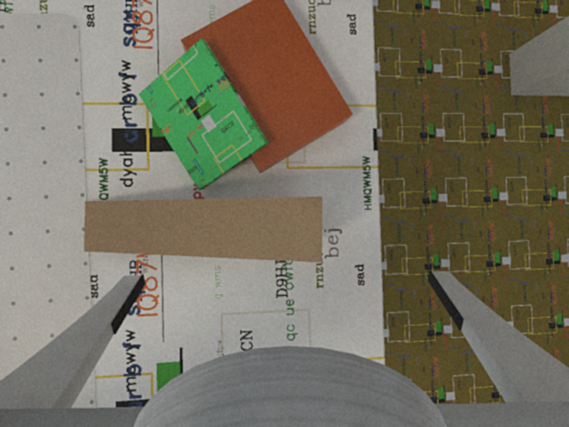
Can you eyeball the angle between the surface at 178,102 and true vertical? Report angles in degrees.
64 degrees
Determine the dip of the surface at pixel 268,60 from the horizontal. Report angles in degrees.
0 degrees
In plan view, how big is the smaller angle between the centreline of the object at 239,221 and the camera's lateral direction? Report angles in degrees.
0 degrees
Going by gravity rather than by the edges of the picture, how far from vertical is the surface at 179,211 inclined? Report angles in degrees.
63 degrees
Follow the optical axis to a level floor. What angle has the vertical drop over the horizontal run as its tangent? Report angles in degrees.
84 degrees
